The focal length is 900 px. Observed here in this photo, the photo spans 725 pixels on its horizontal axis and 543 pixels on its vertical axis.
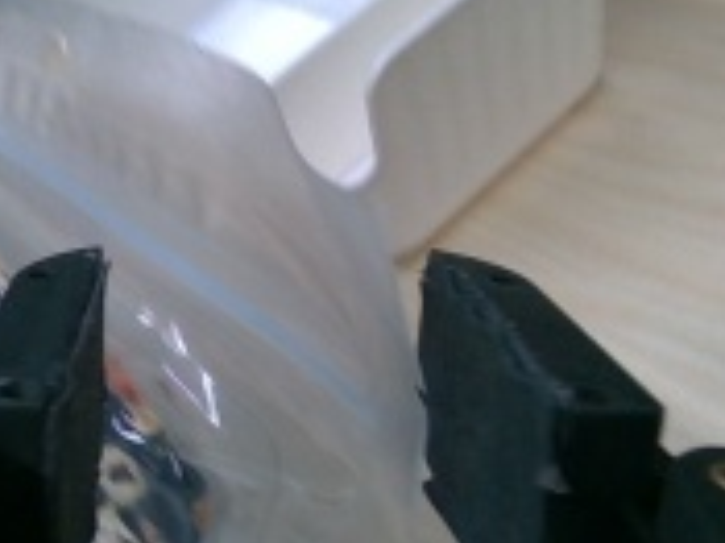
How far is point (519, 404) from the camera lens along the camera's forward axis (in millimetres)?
80

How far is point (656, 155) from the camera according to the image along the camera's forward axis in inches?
13.45

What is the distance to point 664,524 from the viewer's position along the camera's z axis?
7.2 centimetres

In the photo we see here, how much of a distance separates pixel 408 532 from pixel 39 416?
0.713ft

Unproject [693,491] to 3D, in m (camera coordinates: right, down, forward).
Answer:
(0.023, 0.015, 0.070)

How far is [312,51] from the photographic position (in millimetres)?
325

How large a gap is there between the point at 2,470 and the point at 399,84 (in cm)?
22.5

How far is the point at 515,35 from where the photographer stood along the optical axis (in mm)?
311

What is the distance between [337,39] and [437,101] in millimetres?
58

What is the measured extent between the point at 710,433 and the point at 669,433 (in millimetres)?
10

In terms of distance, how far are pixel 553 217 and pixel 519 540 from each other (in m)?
0.263

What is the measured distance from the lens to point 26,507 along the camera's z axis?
68mm

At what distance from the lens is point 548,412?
0.245 ft

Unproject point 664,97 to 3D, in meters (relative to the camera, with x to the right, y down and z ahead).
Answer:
(0.108, -0.065, 0.360)

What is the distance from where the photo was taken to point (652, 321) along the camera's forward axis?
0.298 metres

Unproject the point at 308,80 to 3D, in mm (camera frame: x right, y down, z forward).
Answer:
(-20, -70, 331)

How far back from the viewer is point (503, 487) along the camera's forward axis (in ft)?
0.274
